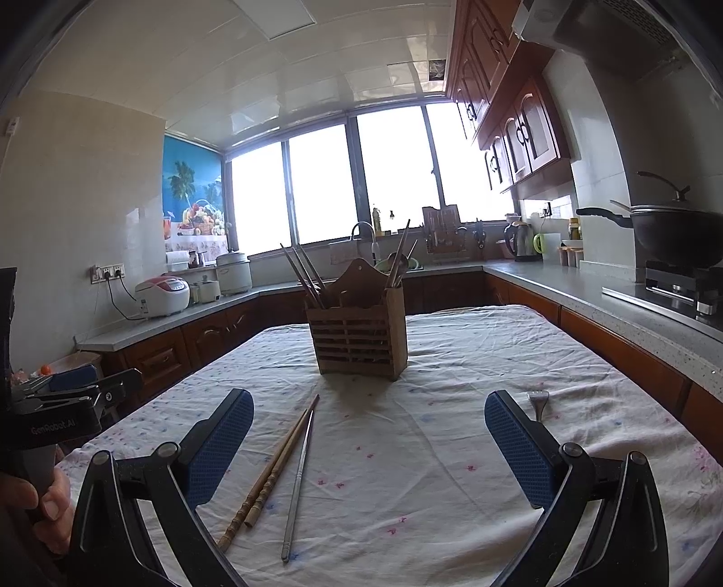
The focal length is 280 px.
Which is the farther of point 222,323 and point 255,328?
point 255,328

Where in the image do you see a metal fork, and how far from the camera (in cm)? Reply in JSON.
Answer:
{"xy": [538, 401], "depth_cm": 26.3}

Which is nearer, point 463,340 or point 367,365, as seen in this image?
point 367,365

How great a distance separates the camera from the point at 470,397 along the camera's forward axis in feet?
1.074

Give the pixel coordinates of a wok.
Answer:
(673,235)

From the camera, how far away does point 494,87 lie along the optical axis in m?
0.933

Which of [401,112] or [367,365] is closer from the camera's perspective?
[367,365]

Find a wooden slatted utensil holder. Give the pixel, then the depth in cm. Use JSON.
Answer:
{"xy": [359, 336], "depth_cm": 42.3}

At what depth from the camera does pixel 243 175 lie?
2.403m

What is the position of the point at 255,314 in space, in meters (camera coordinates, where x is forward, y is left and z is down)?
(1.723, 0.736, 0.032)

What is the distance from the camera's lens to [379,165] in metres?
2.184

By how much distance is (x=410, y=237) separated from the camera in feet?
6.736

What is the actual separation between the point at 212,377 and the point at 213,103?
212.4 centimetres

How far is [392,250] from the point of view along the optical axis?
2.068 m

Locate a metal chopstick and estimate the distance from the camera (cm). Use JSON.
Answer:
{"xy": [299, 474], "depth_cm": 22.8}

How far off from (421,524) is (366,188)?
2.402m

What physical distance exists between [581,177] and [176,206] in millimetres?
2594

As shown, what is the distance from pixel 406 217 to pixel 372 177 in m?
0.470

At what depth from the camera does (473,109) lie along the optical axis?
1.386 m

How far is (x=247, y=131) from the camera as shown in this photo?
2098mm

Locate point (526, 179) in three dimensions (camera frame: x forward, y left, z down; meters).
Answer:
(1.219, -0.866, -0.711)
